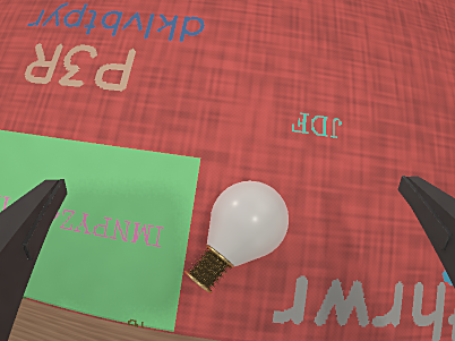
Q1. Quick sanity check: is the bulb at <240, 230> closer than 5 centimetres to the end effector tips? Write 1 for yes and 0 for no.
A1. 1

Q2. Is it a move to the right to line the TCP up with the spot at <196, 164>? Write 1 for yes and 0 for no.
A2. 0

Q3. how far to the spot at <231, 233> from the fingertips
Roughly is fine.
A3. About 3 centimetres

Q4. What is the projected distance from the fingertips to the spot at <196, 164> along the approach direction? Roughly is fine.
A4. About 6 centimetres

